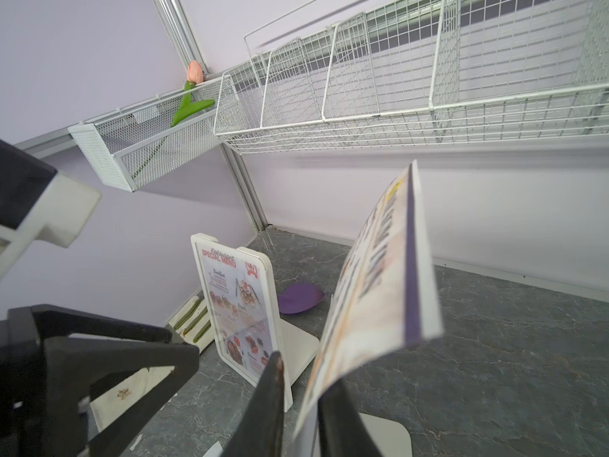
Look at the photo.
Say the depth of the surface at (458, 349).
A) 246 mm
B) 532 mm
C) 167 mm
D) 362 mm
D)
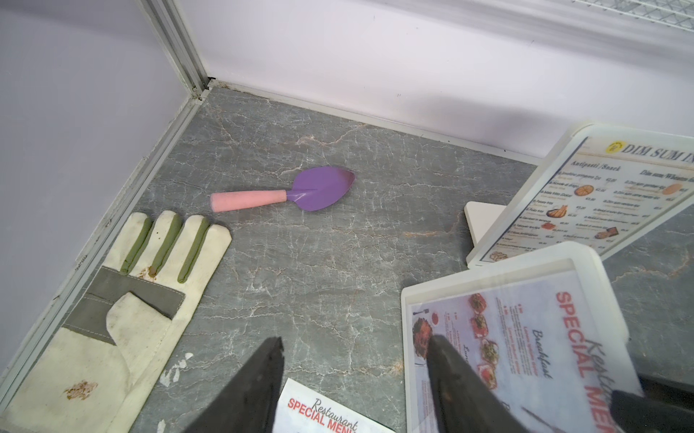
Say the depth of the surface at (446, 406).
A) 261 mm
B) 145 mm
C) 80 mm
C)
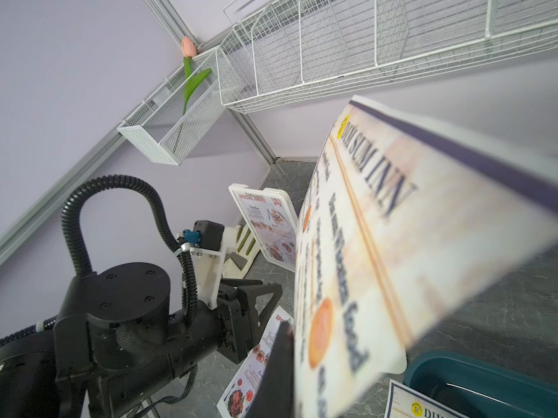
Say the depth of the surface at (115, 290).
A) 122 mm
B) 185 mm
B)
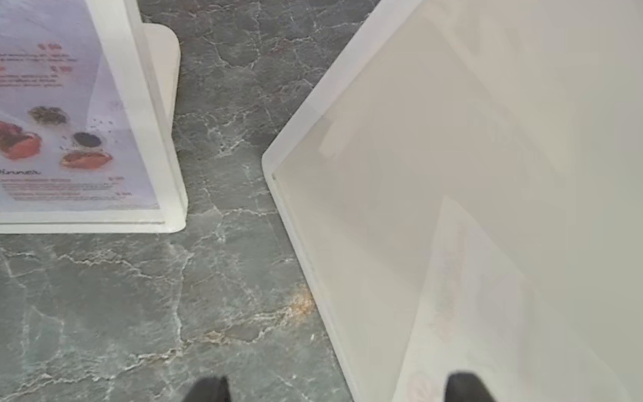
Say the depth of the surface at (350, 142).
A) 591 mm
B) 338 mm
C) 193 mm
C)
